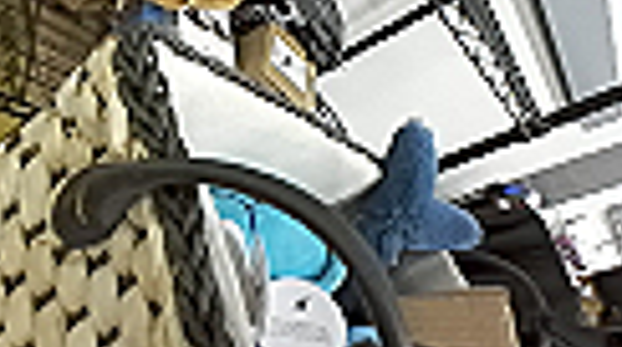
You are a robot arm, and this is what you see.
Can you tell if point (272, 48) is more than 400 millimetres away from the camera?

yes

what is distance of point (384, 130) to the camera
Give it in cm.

approx. 145.9 centimetres

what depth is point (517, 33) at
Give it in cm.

approx. 109.4 centimetres

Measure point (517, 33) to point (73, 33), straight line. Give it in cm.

approx. 95.7 centimetres

